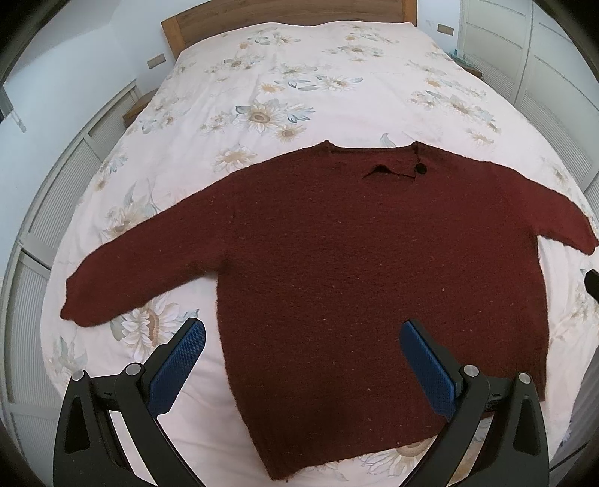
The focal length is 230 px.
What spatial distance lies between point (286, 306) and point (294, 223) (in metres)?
0.113

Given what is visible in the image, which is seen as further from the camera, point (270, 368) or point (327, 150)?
point (327, 150)

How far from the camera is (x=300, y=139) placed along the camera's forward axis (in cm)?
40.8

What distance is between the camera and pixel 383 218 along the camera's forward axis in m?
0.301

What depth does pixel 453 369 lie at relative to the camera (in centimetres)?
6.4

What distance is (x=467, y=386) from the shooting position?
5.5cm

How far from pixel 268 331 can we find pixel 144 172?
48.7cm

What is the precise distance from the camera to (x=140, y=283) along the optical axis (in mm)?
300

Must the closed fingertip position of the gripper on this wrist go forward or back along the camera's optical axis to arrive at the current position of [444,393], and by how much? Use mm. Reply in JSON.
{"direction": "back", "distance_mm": 70}

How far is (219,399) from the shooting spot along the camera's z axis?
0.224m

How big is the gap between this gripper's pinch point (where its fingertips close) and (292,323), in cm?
13.0

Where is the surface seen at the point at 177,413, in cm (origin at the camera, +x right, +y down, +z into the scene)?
(-16.0, 20.8, 21.5)

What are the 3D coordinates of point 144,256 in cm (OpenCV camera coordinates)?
(-25.8, 0.5, 32.1)

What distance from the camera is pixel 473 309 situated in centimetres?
22.8

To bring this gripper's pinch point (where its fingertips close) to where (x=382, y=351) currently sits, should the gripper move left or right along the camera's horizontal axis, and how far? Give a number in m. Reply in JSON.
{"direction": "right", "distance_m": 0.090}

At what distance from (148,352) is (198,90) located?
0.905 metres

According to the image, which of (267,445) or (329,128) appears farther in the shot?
(329,128)

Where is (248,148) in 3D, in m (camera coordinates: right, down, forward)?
(-0.103, -0.206, 0.417)

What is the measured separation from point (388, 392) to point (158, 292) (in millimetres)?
332

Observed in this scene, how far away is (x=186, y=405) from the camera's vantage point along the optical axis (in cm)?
22.1

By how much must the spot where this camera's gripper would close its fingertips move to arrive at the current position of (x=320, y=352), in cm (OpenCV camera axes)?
(2.2, 7.3, 10.4)

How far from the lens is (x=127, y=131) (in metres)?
0.627

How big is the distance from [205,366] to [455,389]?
0.273 metres

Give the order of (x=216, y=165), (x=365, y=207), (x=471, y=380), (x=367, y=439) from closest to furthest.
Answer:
(x=471, y=380) < (x=367, y=439) < (x=365, y=207) < (x=216, y=165)

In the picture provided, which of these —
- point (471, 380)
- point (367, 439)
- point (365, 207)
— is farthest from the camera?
point (365, 207)

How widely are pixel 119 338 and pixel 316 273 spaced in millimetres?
328

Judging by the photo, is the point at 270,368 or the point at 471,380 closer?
the point at 471,380
